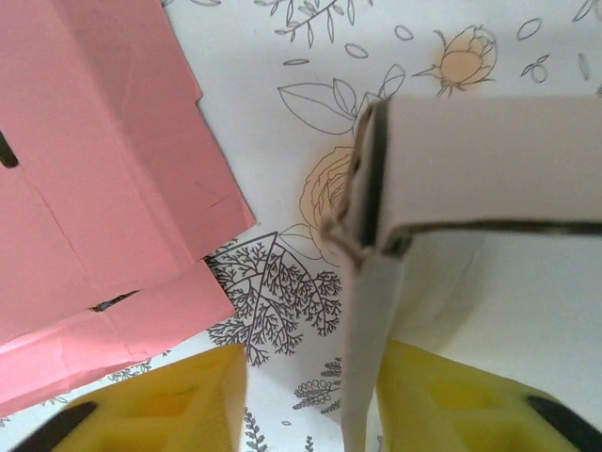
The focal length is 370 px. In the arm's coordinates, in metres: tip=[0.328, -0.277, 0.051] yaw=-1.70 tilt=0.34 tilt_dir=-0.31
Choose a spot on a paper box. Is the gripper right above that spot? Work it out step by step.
Paper box: pixel (94, 188)
Spot straight below the gripper: (304, 315)
Offset right in the picture ≈ -0.057 m
Offset up in the picture ≈ 0.044 m
Picture right, in the arm's axes = (cos(yaw), sin(yaw)) = (cos(-1.70), sin(-1.70)) = (-0.129, -0.992)
Picture up, in the arm's axes = (-sin(yaw), cos(yaw)) = (0.992, -0.129)
Move = offset right * picture right + offset up * picture up = -0.057 * (-0.129, -0.992) + 0.044 * (0.992, -0.129) = (0.051, 0.051) m
Goal = tip + move = (0.328, -0.277) + (0.051, 0.051) = (0.379, -0.226) m
Length of the move = sqrt(0.051^2 + 0.051^2) = 0.072 m
Lined up (within 0.02 m)? 0.072 >= 0.02, so no
